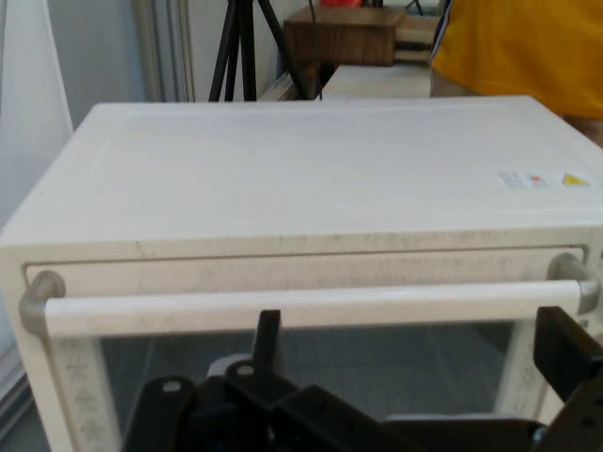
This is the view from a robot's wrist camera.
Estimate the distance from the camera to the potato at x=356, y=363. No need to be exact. Not found
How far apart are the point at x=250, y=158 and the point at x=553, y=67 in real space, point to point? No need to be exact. ~22 in
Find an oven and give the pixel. x=311, y=178
